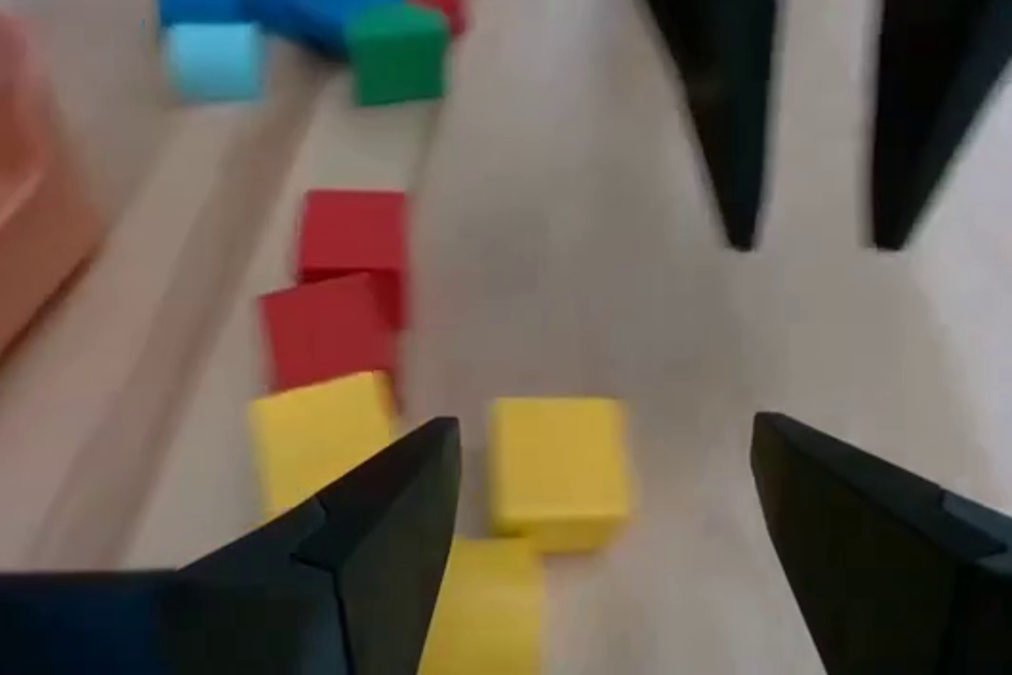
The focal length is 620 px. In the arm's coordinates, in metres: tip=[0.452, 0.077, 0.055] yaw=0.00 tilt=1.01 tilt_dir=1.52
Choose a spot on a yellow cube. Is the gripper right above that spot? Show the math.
Yellow cube: at (561, 464)
Spot straight below the gripper: (583, 511)
Error right in the picture ≈ -0.005 m
Error up in the picture ≈ 0.010 m
Picture right, in the arm's axes = (cos(yaw), sin(yaw)) = (cos(0.00), sin(0.00)) = (1.000, 0.000)
Picture up, in the arm's axes = (-sin(yaw), cos(yaw)) = (0.000, 1.000)
Move = error right * picture right + error up * picture up = -0.005 * (1.000, 0.000) + 0.010 * (0.000, 1.000) = (-0.005, 0.010) m
Goal = tip + move = (0.452, 0.077) + (-0.005, 0.010) = (0.447, 0.087) m
Distance to move = sqrt((-0.005)^2 + 0.010^2) = 0.011 m
Lined up (within 0.02 m)? 0.011 < 0.02, so yes
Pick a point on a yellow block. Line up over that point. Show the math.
Yellow block: at (323, 424)
Spot straight below the gripper: (583, 511)
Error right in the picture ≈ -0.059 m
Error up in the picture ≈ 0.016 m
Picture right, in the arm's axes = (cos(yaw), sin(yaw)) = (cos(0.00), sin(0.00)) = (1.000, 0.000)
Picture up, in the arm's axes = (-sin(yaw), cos(yaw)) = (0.000, 1.000)
Move = error right * picture right + error up * picture up = -0.059 * (1.000, 0.000) + 0.016 * (0.000, 1.000) = (-0.059, 0.016) m
Goal = tip + move = (0.452, 0.077) + (-0.059, 0.016) = (0.393, 0.093) m
Distance to move = sqrt((-0.059)^2 + 0.016^2) = 0.061 m
Already lined up (within 0.02 m)? 0.061 >= 0.02, so no
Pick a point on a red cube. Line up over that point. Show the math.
Red cube: at (353, 225)
Spot straight below the gripper: (583, 511)
Error right in the picture ≈ -0.063 m
Error up in the picture ≈ 0.077 m
Picture right, in the arm's axes = (cos(yaw), sin(yaw)) = (cos(0.00), sin(0.00)) = (1.000, 0.000)
Picture up, in the arm's axes = (-sin(yaw), cos(yaw)) = (0.000, 1.000)
Move = error right * picture right + error up * picture up = -0.063 * (1.000, 0.000) + 0.077 * (0.000, 1.000) = (-0.063, 0.077) m
Goal = tip + move = (0.452, 0.077) + (-0.063, 0.077) = (0.389, 0.154) m
Distance to move = sqrt((-0.063)^2 + 0.077^2) = 0.099 m
Already lined up (within 0.02 m)? 0.099 >= 0.02, so no
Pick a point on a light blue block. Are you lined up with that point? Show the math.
Light blue block: at (212, 52)
Spot straight below the gripper: (583, 511)
Error right in the picture ≈ -0.135 m
Error up in the picture ≈ 0.172 m
Picture right, in the arm's axes = (cos(yaw), sin(yaw)) = (cos(0.00), sin(0.00)) = (1.000, 0.000)
Picture up, in the arm's axes = (-sin(yaw), cos(yaw)) = (0.000, 1.000)
Move = error right * picture right + error up * picture up = -0.135 * (1.000, 0.000) + 0.172 * (0.000, 1.000) = (-0.135, 0.172) m
Goal = tip + move = (0.452, 0.077) + (-0.135, 0.172) = (0.317, 0.249) m
Distance to move = sqrt((-0.135)^2 + 0.172^2) = 0.219 m
Lined up (within 0.02 m)? 0.219 >= 0.02, so no
